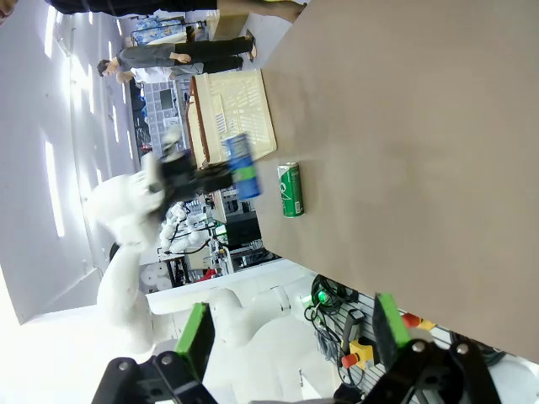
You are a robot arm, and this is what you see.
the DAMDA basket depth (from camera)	0.794 m
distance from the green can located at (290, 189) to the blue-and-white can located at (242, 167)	0.177 m
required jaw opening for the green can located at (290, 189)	0.053 m
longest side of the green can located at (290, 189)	0.136 m
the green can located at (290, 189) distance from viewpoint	0.723 m
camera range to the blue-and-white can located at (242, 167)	0.582 m
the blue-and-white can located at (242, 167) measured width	0.052 m
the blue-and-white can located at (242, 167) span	0.126 m
